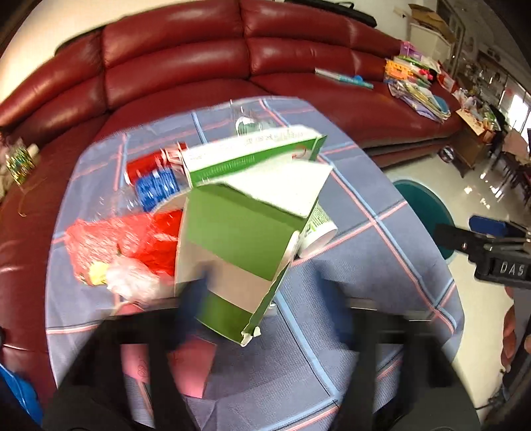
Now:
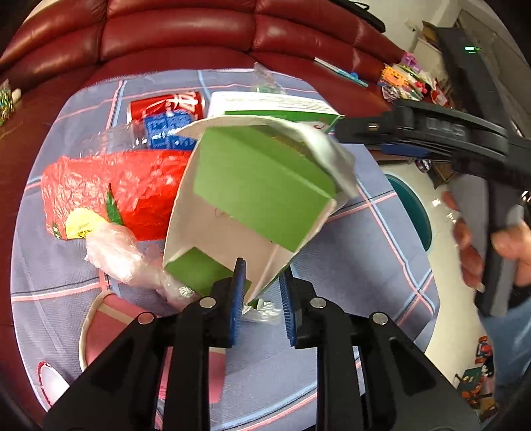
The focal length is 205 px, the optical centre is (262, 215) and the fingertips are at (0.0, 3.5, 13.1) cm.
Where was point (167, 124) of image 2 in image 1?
[154, 186]
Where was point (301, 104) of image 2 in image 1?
[272, 139]
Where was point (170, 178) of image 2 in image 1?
[159, 237]
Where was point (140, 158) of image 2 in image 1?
[135, 222]
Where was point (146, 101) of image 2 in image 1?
[140, 162]
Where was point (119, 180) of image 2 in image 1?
[124, 240]
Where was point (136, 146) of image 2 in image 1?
[133, 208]
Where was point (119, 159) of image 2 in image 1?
[121, 223]
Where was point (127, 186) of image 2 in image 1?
[131, 244]
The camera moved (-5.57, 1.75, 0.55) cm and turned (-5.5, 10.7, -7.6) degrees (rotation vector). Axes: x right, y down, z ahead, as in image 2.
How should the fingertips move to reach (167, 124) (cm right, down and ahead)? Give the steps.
Match in image 1: (154, 186)
Lens distortion: significant, but it mostly cancels in the depth
With the camera's turn undone = (154, 186) rotated by (5.5, -10.7, 7.6) degrees = (103, 141)
Disparity in x = 103 - 167 = -64 px
Pixels from centre = 103 - 262 = -159 px
Depth = (focal length * move right - pixels from centre * move ahead) / disparity = (205 * (-5.57) - (-159) * 0.55) / (-64) = (-1141.85 - (-87.45)) / (-64) = -1054.4 / (-64) = 16.5 cm
Right of the camera: about -9.1 cm
Down from the camera: about -8.6 cm
Offset = (right, down, depth) - fingertips = (-9.1, -8.6, 16.5) - (0.0, 3.5, 13.1) = (-9.1, -12.1, 3.4) cm
Between the fingers? no
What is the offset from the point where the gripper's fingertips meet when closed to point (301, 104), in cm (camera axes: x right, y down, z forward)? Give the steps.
Match in image 1: (272, 139)
Lens distortion: too large to triangulate
Estimated depth: about 18.9 cm
Right of the camera: about 4.1 cm
Down from the camera: about -11.6 cm
Offset = (right, down, depth) - fingertips = (4.1, -11.6, 18.9) - (0.0, 3.5, 13.1) = (4.1, -15.1, 5.8) cm
Between the fingers? no
